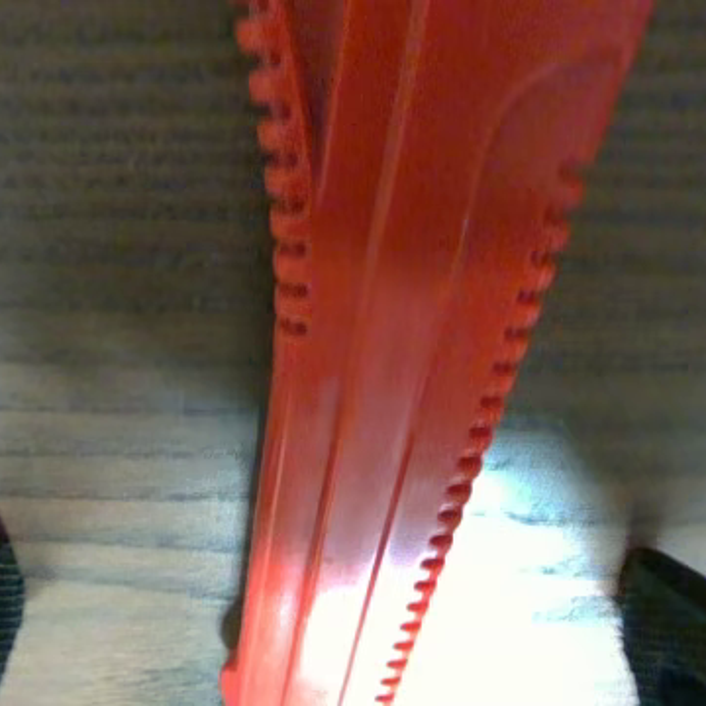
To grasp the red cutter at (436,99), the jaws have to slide right.
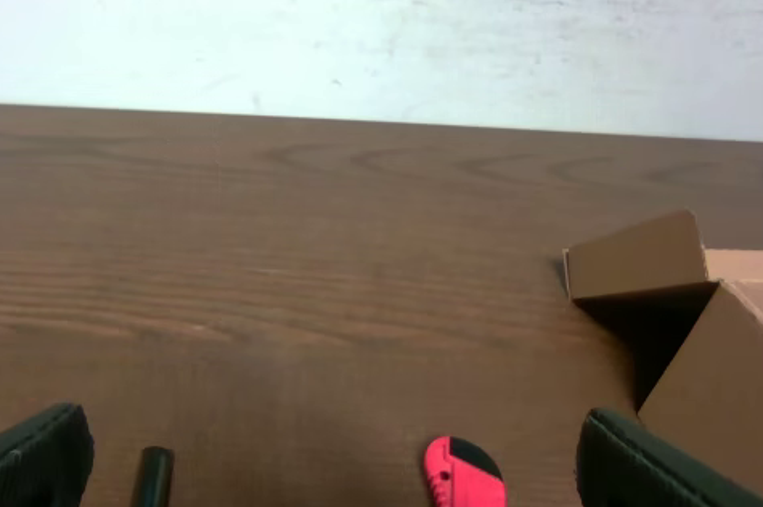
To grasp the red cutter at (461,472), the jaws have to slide right.
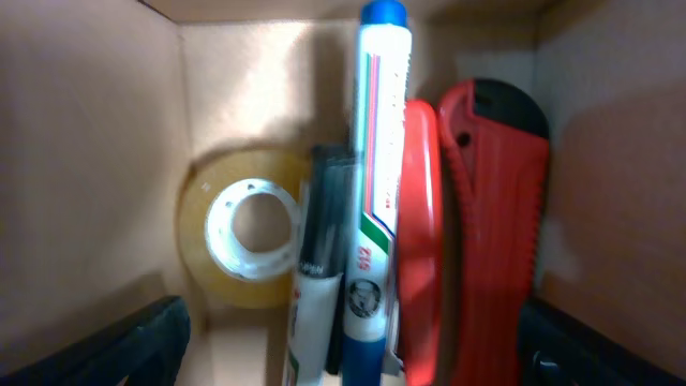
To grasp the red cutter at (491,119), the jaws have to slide right.
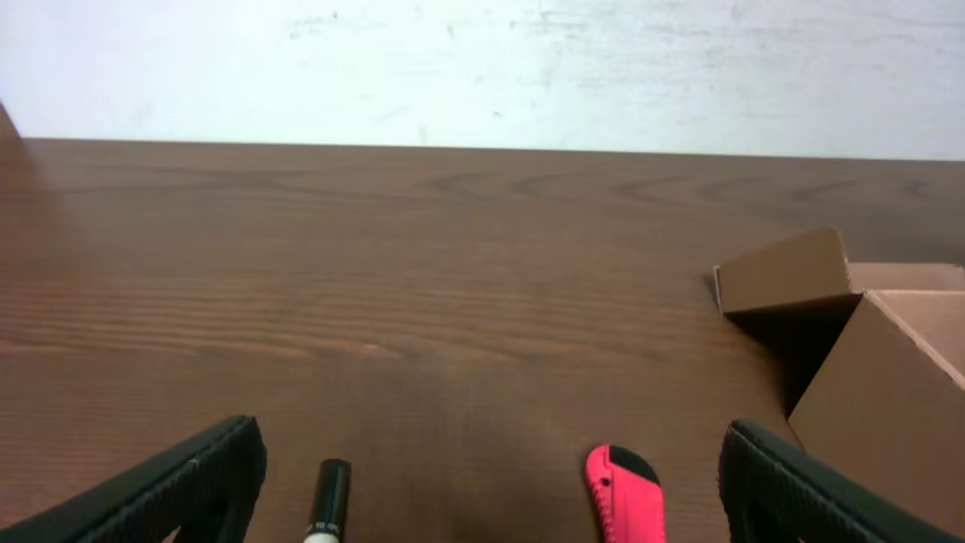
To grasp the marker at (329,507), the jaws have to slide left.
